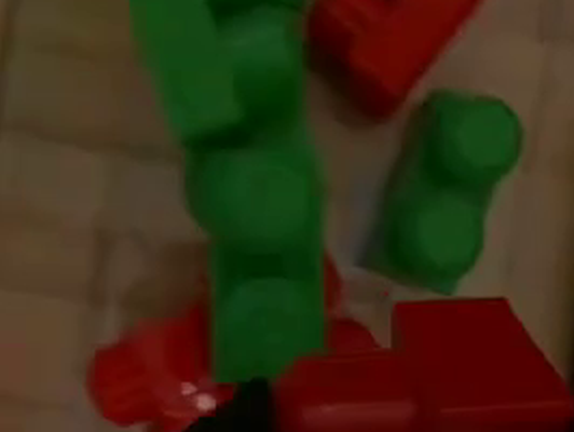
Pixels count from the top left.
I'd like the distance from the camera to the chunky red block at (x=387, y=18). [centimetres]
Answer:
21.3
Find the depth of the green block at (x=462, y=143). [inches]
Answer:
8.3
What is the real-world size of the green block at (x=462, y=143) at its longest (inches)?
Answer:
2.4
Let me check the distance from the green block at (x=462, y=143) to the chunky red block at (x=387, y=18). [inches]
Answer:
1.8
